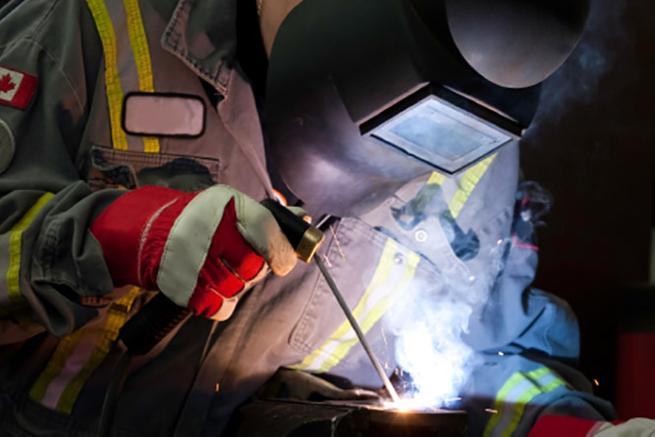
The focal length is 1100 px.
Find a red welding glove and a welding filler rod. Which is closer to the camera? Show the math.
Red welding glove: at (193, 244), depth ≈ 105.9 cm
Welding filler rod: at (356, 329), depth ≈ 118.8 cm
Depths: 105.9 < 118.8
Answer: red welding glove
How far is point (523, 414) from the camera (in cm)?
132.8
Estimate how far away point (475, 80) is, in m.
1.08
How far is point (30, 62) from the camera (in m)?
1.17
